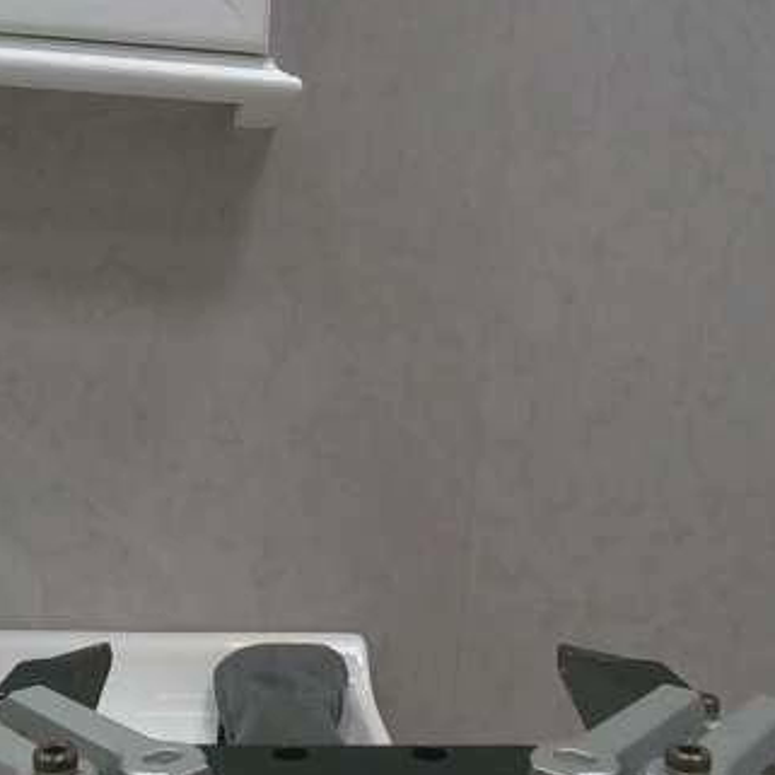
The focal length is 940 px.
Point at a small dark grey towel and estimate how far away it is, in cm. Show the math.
Location: (278, 691)
Opposite edges: (216, 695), (344, 695)
Size in the image = 344 - 216 = 128 px
Real size ≈ 8.5 cm
Distance from the camera = focal length × real size / size in the image = 940 × 8.5 / 128 = 62.4 cm
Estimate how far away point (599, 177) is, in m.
0.66
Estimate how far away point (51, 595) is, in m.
0.67
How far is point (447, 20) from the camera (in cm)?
63.0
